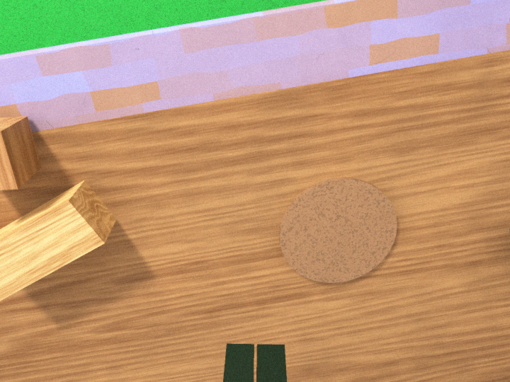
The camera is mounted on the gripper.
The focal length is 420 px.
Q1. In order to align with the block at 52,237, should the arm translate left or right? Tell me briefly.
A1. I'd say left.

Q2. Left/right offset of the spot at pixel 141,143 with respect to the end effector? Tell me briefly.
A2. It's 8.2 centimetres left.

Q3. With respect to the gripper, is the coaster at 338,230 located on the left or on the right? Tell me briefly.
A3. Right, as far as I can tell.

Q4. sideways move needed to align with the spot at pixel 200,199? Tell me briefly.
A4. About 4.4 centimetres left, I think.

